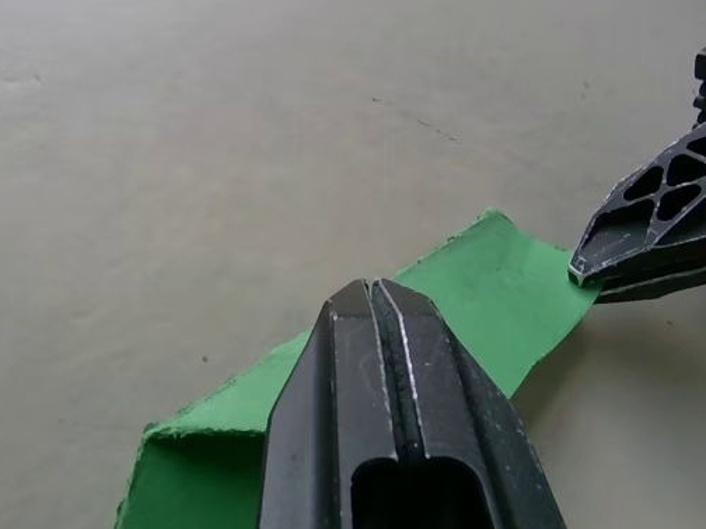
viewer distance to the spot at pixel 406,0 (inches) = 8.4
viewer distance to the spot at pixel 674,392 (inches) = 6.0
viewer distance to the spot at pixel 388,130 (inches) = 6.9
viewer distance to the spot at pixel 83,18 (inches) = 6.3
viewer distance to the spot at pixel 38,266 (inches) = 4.6
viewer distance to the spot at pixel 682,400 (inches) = 6.0
